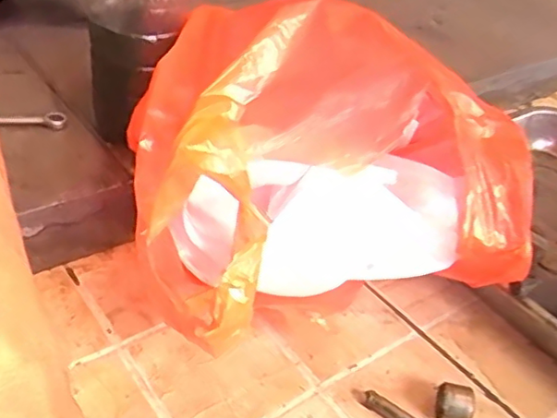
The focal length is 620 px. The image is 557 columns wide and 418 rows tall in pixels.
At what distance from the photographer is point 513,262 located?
16.64 inches

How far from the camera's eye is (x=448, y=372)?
45.5 centimetres

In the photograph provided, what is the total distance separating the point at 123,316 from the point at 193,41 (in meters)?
0.242

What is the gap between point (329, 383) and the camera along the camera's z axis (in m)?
0.430

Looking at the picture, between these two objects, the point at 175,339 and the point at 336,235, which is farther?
the point at 336,235

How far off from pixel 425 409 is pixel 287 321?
0.109 m

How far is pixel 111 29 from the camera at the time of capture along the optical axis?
0.541 meters

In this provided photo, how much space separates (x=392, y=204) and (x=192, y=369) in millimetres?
186

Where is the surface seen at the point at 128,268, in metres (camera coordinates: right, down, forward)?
(-0.121, 0.048, 0.494)

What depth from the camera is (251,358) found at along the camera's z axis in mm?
435

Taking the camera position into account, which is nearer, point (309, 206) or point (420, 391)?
point (420, 391)

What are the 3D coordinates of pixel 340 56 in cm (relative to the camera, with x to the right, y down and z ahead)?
(4.6, -11.5, 46.7)

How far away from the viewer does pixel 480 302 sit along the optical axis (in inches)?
20.53

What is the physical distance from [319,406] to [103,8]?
0.379 metres

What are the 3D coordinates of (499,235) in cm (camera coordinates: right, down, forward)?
(14.6, 1.8, 42.0)

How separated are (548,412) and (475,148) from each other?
0.188 meters

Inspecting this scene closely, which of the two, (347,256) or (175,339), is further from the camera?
(347,256)

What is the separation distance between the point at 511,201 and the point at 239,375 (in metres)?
0.215

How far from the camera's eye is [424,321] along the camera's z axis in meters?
0.493

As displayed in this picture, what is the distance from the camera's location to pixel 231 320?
35.6cm

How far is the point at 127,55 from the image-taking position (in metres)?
0.531
